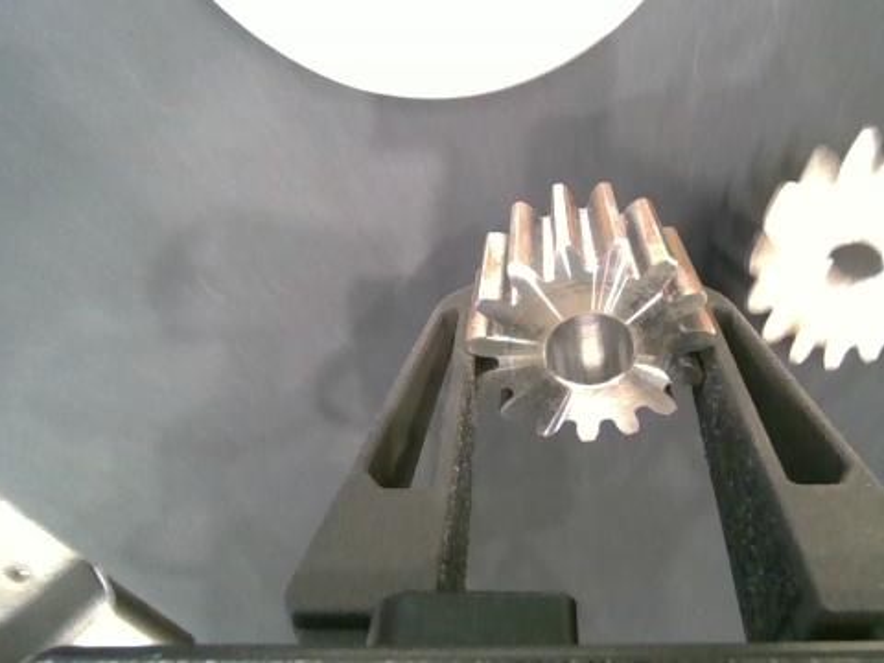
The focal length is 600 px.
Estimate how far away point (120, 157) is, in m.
0.155
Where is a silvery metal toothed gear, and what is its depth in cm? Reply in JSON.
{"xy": [586, 321], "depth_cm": 10.0}
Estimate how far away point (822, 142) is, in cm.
15.1
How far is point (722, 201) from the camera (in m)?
0.158
